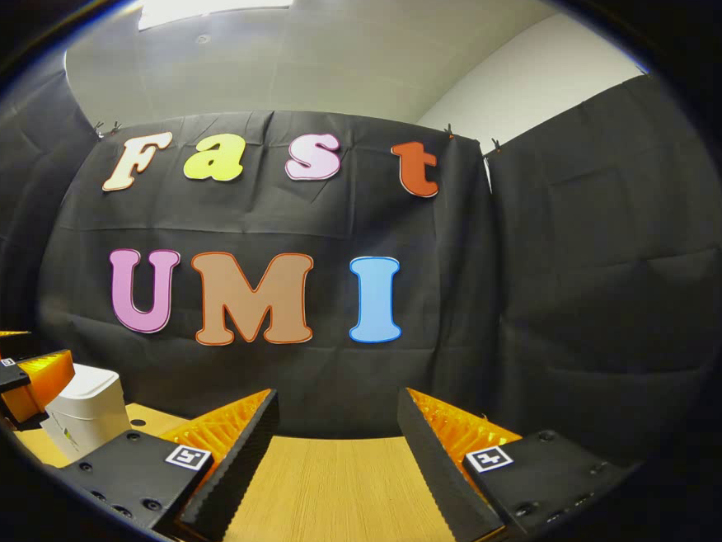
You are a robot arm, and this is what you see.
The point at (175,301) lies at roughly 24 inches from the camera.
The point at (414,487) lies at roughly 14 inches from the camera.
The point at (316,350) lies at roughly 26 inches from the camera.
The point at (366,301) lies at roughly 28 inches from the camera.
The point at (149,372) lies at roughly 21 inches from the camera.
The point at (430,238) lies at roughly 32 inches from the camera.
